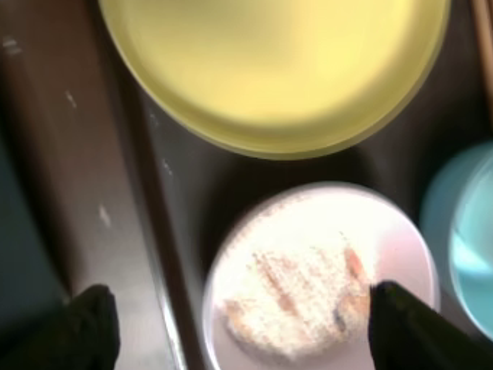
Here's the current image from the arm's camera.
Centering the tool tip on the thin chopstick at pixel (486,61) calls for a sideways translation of 0.152 meters right.
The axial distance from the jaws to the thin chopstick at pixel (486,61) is 0.207 meters.
